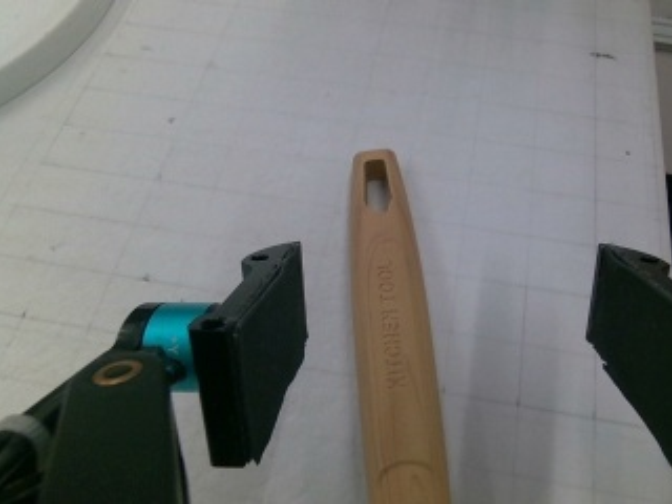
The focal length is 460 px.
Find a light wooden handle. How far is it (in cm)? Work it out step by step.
Location: (400, 347)
Endpoints: (354, 332), (430, 324)
Span in pixels = √((430 − 354)² + (332 − 324)²) = 76 px
Physical span ≈ 2.3 cm
Distance from the camera = focal length × physical span / span in pixels = 460 × 2.3 / 76 = 13.9 cm
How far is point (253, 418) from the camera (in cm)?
7.2
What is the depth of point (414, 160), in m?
0.178
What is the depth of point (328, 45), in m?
0.202
